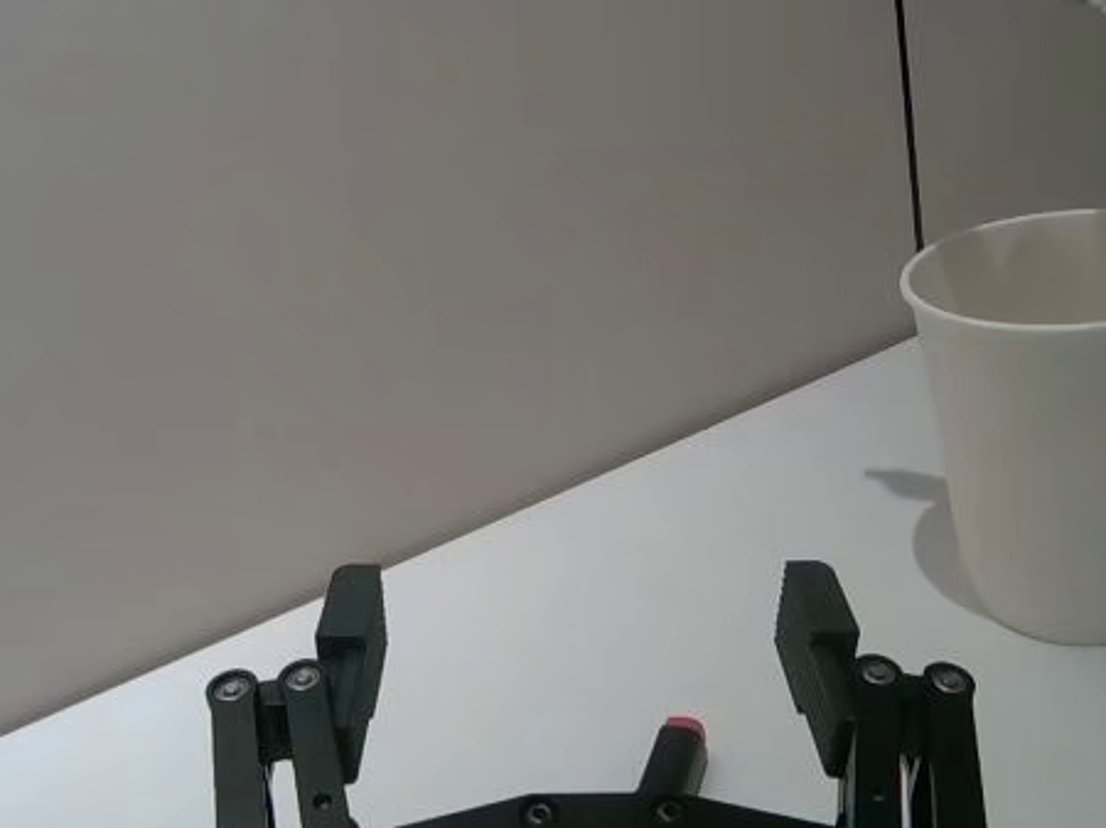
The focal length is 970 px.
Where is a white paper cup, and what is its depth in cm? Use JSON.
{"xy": [1077, 330], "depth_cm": 23.1}
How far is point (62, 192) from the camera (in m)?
0.33
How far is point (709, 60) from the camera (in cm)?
41.2
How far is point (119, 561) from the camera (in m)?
0.38
